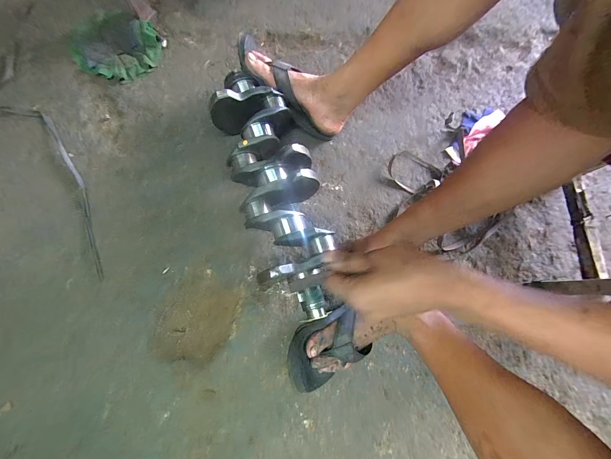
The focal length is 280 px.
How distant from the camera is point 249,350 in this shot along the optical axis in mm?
557

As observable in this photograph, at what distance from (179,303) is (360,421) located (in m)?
0.42

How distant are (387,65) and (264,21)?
432mm

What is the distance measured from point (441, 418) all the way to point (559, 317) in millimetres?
450

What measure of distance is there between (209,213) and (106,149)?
0.960ft

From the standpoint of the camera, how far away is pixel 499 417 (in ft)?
1.00

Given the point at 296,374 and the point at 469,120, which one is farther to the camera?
the point at 469,120

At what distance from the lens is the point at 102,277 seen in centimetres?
57.1

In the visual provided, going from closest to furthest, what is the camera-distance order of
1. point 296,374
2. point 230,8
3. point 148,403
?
point 296,374 → point 148,403 → point 230,8

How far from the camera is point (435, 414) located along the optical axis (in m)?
0.55

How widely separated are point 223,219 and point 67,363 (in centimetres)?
40.3

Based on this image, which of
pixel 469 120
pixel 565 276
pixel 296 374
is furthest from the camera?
pixel 469 120

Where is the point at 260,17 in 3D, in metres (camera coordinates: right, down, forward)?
(-0.119, -0.559, 0.747)

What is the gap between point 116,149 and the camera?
2.172ft

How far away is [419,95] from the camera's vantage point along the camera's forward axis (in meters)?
0.71

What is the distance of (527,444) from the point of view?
276 mm

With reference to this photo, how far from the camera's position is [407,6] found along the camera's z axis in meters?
0.43

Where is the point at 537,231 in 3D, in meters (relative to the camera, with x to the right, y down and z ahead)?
(0.518, 0.004, 0.634)

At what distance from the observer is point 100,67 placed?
2.278 feet

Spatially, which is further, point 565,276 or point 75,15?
point 75,15

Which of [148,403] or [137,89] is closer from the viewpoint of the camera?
[148,403]

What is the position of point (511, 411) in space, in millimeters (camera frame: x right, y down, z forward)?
(220, 194, 302)

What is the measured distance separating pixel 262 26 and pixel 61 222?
2.220 feet
